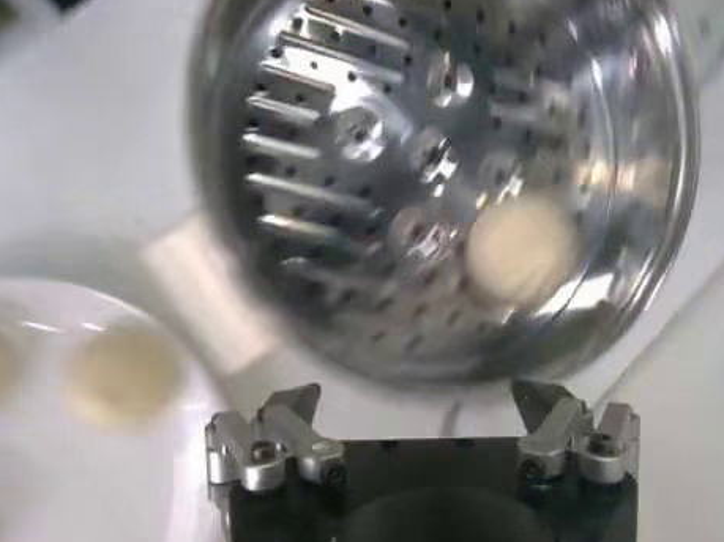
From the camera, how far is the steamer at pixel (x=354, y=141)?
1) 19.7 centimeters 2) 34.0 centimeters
2
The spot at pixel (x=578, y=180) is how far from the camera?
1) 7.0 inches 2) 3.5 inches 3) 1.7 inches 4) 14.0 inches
4
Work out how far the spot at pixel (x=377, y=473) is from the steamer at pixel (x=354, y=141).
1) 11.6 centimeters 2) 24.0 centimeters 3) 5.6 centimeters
2
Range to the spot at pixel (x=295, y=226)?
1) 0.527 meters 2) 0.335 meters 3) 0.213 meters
2
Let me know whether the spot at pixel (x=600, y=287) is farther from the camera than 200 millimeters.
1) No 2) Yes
2
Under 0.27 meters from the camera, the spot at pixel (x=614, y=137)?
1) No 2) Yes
1
